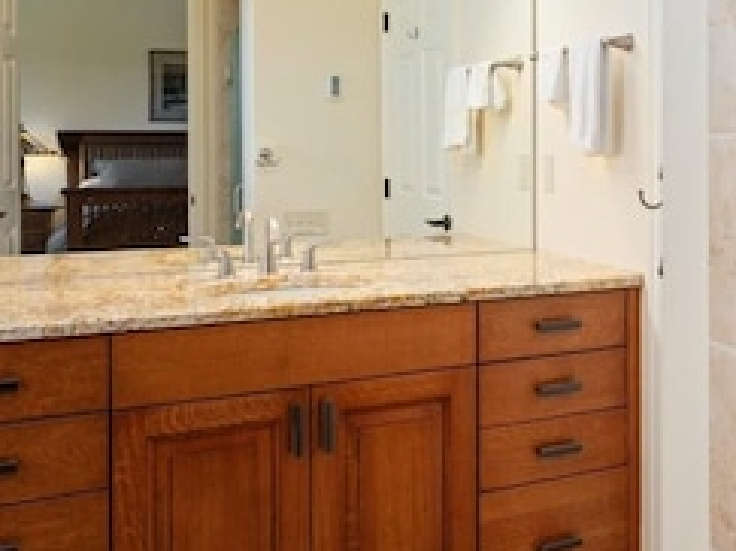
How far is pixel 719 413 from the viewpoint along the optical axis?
3.48 ft

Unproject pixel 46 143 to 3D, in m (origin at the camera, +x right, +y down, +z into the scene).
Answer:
(-0.82, -0.36, 2.79)

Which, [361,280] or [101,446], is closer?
[101,446]

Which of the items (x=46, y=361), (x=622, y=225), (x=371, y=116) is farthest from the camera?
(x=371, y=116)

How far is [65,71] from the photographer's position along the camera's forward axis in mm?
2790

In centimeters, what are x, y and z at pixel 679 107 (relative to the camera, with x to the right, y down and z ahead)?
(38, -20, 109)

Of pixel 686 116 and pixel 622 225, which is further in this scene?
pixel 622 225

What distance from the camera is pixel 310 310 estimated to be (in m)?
2.19

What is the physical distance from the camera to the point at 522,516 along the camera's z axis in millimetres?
2396

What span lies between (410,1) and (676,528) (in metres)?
2.13

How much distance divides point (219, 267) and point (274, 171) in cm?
34

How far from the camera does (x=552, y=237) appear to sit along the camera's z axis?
2.89 meters

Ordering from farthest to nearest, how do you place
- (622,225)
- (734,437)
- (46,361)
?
(622,225), (46,361), (734,437)

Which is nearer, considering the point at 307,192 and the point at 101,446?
the point at 101,446

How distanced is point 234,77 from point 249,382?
1.08 m

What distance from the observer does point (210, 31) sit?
2.84m

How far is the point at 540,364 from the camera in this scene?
2.38m

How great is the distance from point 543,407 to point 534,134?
94cm

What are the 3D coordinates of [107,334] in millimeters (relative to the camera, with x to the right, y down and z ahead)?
(-488, 107, 2080)

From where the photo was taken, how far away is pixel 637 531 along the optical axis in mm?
2480

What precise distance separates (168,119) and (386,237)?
702mm

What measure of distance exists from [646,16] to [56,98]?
159 cm

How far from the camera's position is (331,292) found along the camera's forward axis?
2339 millimetres
